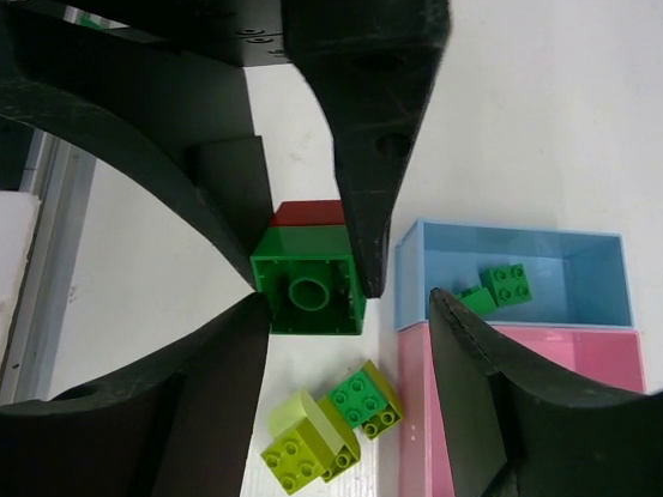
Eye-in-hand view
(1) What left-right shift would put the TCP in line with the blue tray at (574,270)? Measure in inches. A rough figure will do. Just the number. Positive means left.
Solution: -8
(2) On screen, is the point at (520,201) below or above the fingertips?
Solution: above
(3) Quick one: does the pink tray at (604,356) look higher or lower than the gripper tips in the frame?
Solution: lower
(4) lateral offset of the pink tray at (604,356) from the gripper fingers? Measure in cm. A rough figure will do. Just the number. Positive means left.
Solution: -20
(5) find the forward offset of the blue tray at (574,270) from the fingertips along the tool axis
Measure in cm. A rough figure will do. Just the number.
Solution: 17
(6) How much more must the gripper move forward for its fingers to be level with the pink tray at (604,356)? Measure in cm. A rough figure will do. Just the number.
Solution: 9
